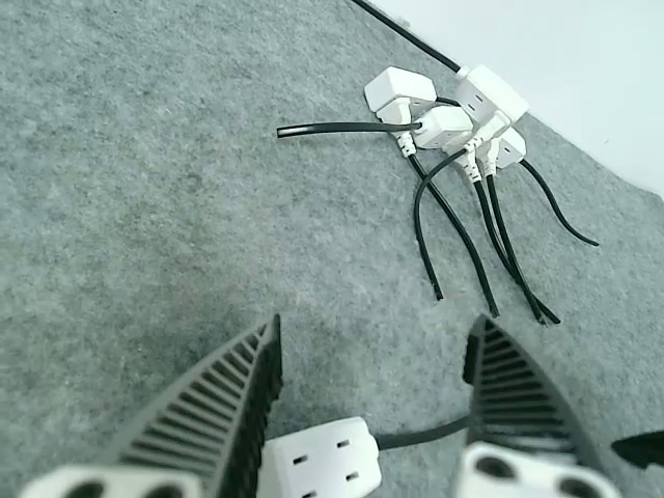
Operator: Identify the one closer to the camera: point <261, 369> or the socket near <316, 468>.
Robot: point <261, 369>
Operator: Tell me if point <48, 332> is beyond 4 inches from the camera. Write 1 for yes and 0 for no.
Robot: 1
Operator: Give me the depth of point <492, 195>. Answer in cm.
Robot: 36.7 centimetres
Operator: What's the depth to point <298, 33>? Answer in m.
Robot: 0.335 metres
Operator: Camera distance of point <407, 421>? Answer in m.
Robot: 0.233 metres
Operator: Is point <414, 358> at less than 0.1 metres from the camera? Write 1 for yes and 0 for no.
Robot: 0
